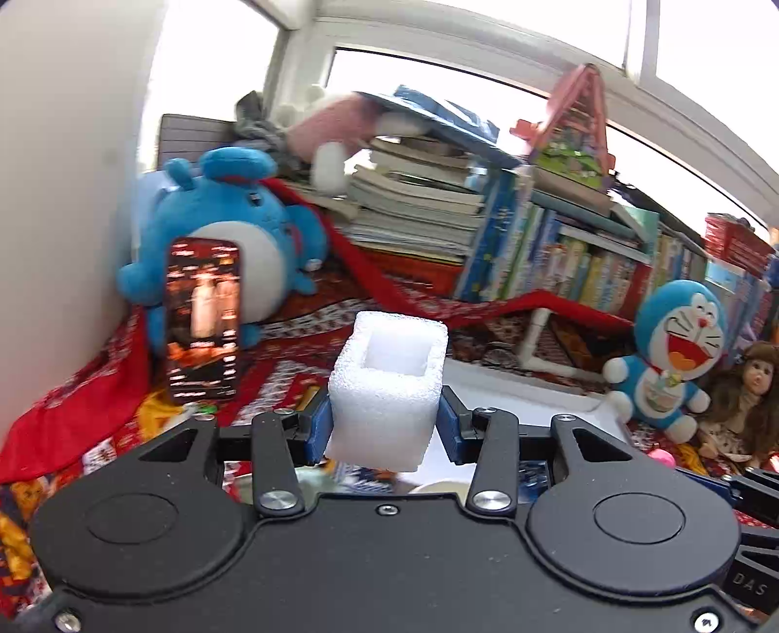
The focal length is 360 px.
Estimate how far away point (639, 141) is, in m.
0.623
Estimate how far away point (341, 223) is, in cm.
49.3
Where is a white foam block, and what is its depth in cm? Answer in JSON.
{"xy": [387, 384], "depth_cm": 13.1}
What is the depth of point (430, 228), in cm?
49.7
